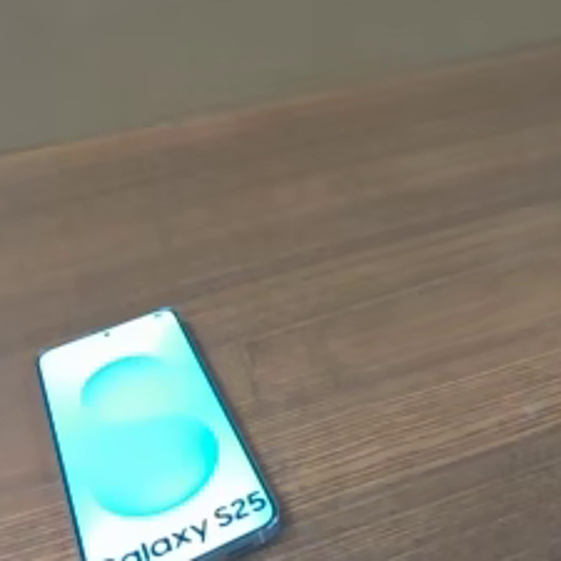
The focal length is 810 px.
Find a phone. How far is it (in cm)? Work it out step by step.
Pixel: (170, 497)
Endpoints: (65, 490), (227, 413)
Span in pixels = √((227 − 65)² + (490 − 413)²) = 179 px
Physical span ≈ 6.8 cm
Distance from the camera = focal length × physical span ÷ span in pixels = 810 × 6.8 ÷ 179 = 30.8 cm
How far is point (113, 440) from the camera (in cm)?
32.9
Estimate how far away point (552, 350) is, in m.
0.366
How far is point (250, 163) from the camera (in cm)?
55.7
